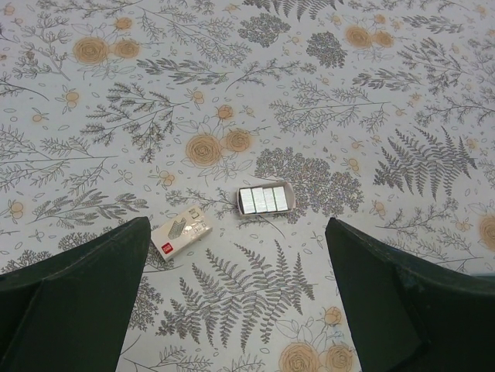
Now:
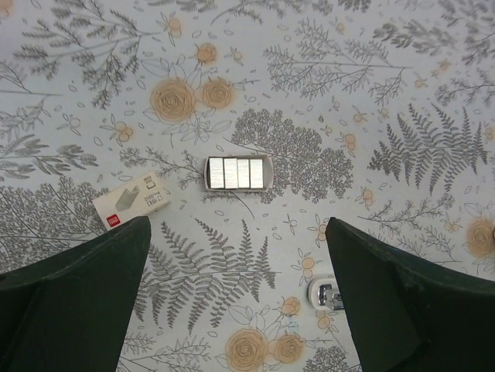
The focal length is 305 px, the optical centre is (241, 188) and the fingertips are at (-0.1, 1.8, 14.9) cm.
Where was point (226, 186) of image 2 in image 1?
[256, 210]
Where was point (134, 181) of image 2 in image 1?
[181, 214]
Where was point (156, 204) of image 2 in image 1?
[201, 230]
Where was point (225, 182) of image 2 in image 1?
[256, 207]
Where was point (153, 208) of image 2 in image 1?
[199, 235]
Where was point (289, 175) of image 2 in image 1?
[308, 197]
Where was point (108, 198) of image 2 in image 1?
[161, 229]
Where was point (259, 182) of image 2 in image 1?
[284, 205]
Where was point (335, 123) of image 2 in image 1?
[337, 151]
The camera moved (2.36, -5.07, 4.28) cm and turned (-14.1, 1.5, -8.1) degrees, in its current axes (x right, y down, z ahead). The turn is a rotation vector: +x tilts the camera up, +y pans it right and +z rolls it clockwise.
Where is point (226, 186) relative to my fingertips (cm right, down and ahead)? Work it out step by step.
Same point in image 1: (256, 210)
Lens distortion: small
With the camera's turn undone = (256, 210) rotated by (14.1, -1.5, 8.1) degrees = (250, 136)
Disparity in y = 136 - 186 = -50 px
Pixels from centre = 136 - 188 = -52 px
Depth = (focal length × move down - pixels from centre × move ahead) / disparity = (305 × (-5.07) - (-52) × 4.28) / (-50) = (-1546.35 - (-222.56)) / (-50) = -1323.79 / (-50) = 26.5 cm
Right of the camera = (x - centre x) × depth / focal length = (226 - 241) × 26.5 / 305 = -1.3 cm
Down from the camera = (y - centre y) × depth / focal length = (186 - 188) × 26.5 / 305 = -0.2 cm
From the fingertips = (right, down, depth) - fingertips = (-1.3, -0.2, 26.5) - (-0.1, 1.8, 14.9) = (-1.2, -2.0, 11.6) cm
Is that point where the fingertips would close? no
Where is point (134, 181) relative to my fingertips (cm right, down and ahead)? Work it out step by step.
Same point in image 1: (181, 214)
Lens distortion: small
With the camera's turn undone = (181, 214) rotated by (14.1, -1.5, 8.1) degrees = (174, 129)
Disparity in y = 129 - 181 = -52 px
Pixels from centre = 129 - 188 = -59 px
Depth = (focal length × move down - pixels from centre × move ahead) / disparity = (305 × (-5.07) - (-59) × 4.28) / (-52) = (-1546.35 - (-252.52)) / (-52) = -1293.83 / (-52) = 24.9 cm
Right of the camera = (x - centre x) × depth / focal length = (134 - 241) × 24.9 / 305 = -8.7 cm
Down from the camera = (y - centre y) × depth / focal length = (181 - 188) × 24.9 / 305 = -0.6 cm
From the fingertips = (right, down, depth) - fingertips = (-8.7, -0.6, 24.9) - (-0.1, 1.8, 14.9) = (-8.6, -2.4, 10.0) cm
Is that point where the fingertips would close? no
